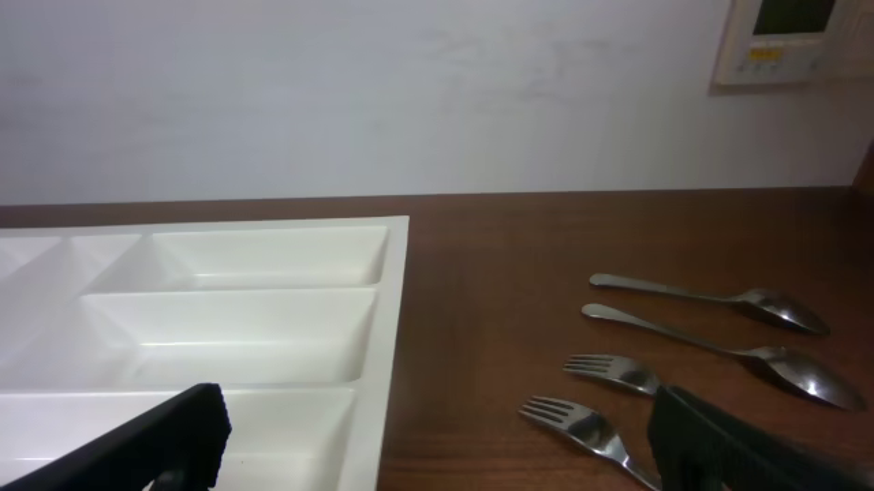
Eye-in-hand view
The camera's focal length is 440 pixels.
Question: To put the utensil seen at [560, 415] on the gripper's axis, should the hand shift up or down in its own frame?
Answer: down

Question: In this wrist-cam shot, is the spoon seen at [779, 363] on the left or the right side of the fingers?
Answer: right

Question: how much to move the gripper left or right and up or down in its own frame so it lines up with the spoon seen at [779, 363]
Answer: right 24.6 centimeters / down 13.7 centimeters

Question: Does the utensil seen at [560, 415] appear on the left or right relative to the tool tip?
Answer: right

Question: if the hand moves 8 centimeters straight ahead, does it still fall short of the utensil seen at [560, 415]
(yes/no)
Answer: yes

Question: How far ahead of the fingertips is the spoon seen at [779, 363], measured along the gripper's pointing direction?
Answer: 18.0 centimeters

